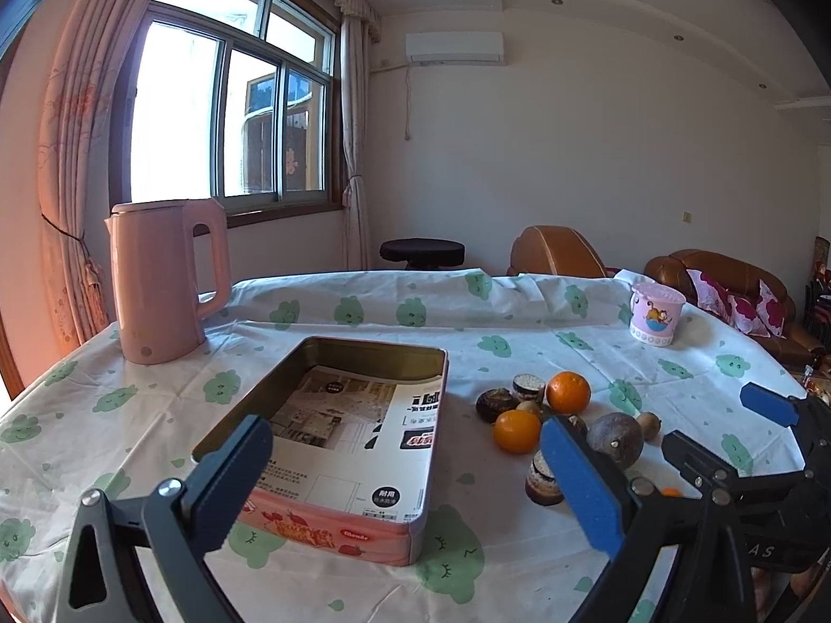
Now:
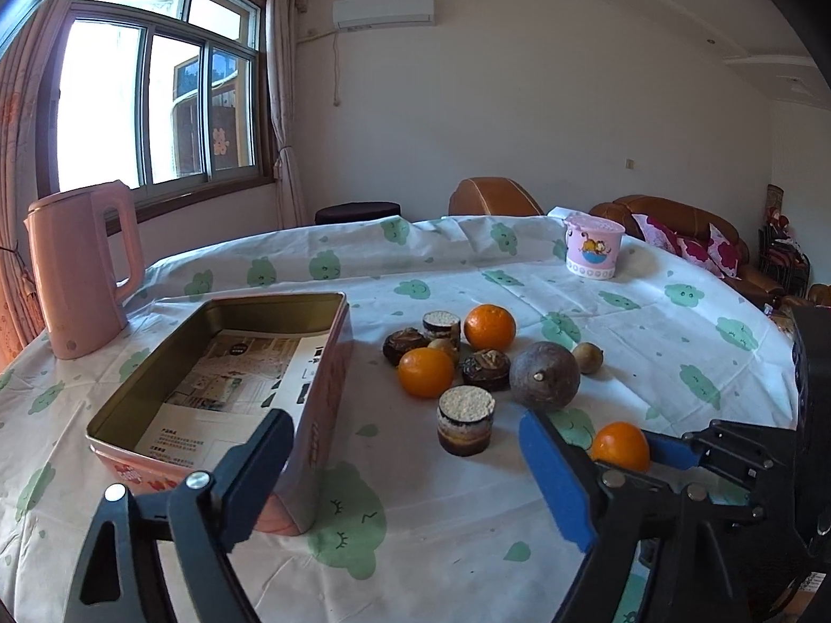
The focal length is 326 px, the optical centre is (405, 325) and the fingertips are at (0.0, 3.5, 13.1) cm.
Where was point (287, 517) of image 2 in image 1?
[406, 552]
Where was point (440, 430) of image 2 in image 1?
[530, 483]
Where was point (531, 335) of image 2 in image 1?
[601, 401]
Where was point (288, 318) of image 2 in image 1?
[384, 363]
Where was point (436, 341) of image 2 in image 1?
[525, 403]
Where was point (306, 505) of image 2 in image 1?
[419, 541]
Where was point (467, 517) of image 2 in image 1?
[548, 555]
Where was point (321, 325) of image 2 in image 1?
[416, 375]
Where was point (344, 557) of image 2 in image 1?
[448, 585]
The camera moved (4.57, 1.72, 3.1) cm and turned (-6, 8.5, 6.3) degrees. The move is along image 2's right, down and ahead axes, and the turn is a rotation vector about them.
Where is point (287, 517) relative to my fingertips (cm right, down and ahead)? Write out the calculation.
In image 1: (406, 552)
Lens distortion: too large to triangulate
Depth by eye ≈ 12.4 cm
Right of the camera ≈ -5.5 cm
Down from the camera ≈ 8.8 cm
Offset = (right, down, depth) - fingertips = (-5.5, 8.8, 12.4) - (0.0, 3.5, 13.1) = (-5.5, 5.3, -0.7) cm
Between the fingers? no
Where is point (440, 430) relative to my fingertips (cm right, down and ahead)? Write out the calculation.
In image 1: (530, 483)
Lens distortion: too large to triangulate
Depth by eye ≈ 18.5 cm
Right of the camera ≈ 2.0 cm
Down from the camera ≈ 6.2 cm
Offset = (right, down, depth) - fingertips = (2.0, 6.2, 18.5) - (0.0, 3.5, 13.1) = (2.0, 2.7, 5.4) cm
Between the fingers? no
